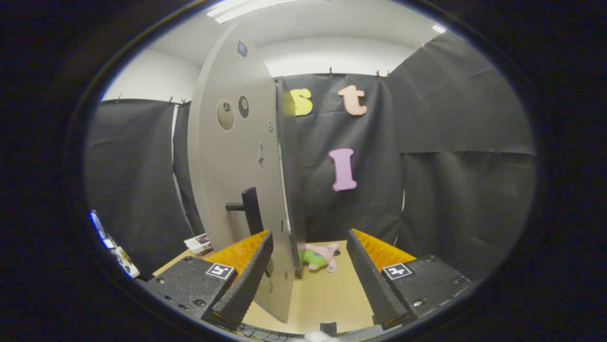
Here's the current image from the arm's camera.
Report the depth value at point (299, 131).
[A] 1020 millimetres
[B] 2060 millimetres
=> A
How far is point (279, 158) from where the picture was taken?
[A] 265 millimetres
[B] 489 millimetres
[C] 901 millimetres
=> B
How far is point (308, 122) located from point (381, 202)?
[A] 452 millimetres
[B] 242 millimetres
[C] 130 millimetres
[D] 843 millimetres
=> D
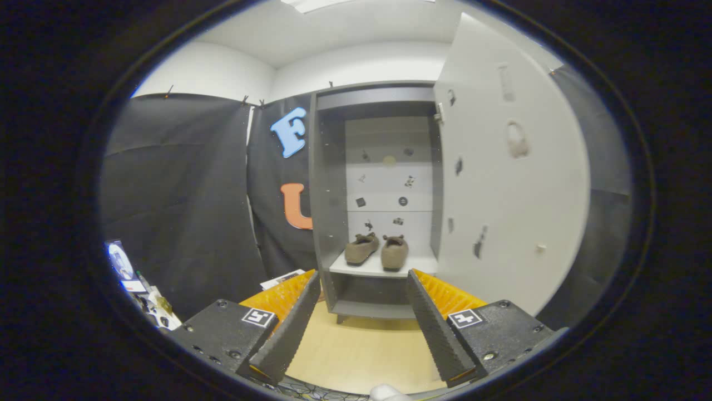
Report the depth value at the shoe cabinet seen at (325, 223).
[A] 2192 millimetres
[B] 1389 millimetres
[C] 558 millimetres
[D] 880 millimetres
=> C
How far is point (214, 238) from where the picture was taken?
[A] 820 millimetres
[B] 1707 millimetres
=> A
How far is point (460, 124) located from the shoes seen at (395, 255)?
[A] 422 millimetres
[B] 259 millimetres
[C] 689 millimetres
[D] 1125 millimetres
=> A
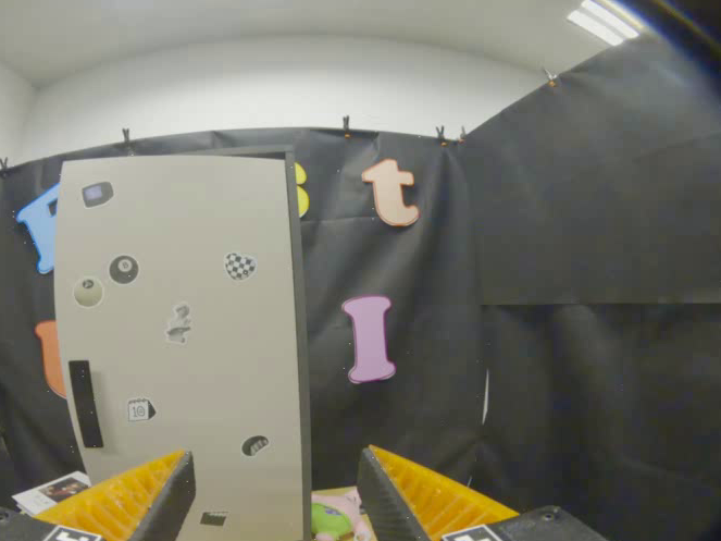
Report the depth value at the shoe cabinet seen at (182, 357).
[A] 219 millimetres
[B] 836 millimetres
[C] 428 millimetres
[D] 112 millimetres
=> C
How far is point (132, 234) from where the picture was taken?
[A] 1443 millimetres
[B] 218 millimetres
[C] 769 millimetres
[D] 410 millimetres
=> D
How far is the shoe cabinet seen at (182, 357) located from point (326, 161)?
[A] 543 millimetres
[B] 1031 millimetres
=> B
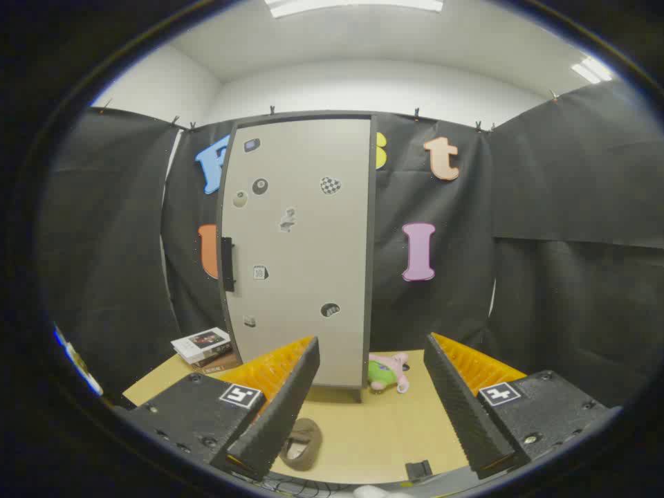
Report the depth value at the dark handle seen at (228, 263).
[A] 323 millimetres
[B] 537 millimetres
=> B
How far is point (305, 332) from where the picture was taken?
[A] 1065 millimetres
[B] 533 millimetres
=> B
How far is the tall grey shoe cabinet seen at (303, 250) located from the dark handle seen at (228, 263)?
[A] 213 millimetres
[B] 397 millimetres
=> A
